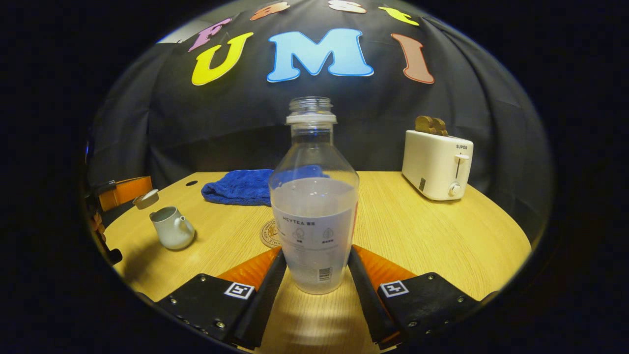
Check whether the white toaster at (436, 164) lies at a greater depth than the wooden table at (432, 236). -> Yep
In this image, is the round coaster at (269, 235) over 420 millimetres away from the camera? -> Nope
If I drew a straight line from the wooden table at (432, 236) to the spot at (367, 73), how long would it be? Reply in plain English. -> Straight-line distance, the wooden table at (432, 236) to the spot at (367, 73): 556 millimetres.
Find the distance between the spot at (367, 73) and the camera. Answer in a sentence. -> The estimated depth of the spot at (367, 73) from the camera is 387 millimetres.
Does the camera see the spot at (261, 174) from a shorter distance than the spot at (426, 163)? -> Nope
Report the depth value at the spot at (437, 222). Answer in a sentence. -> The picture puts the spot at (437, 222) at a depth of 213 millimetres.
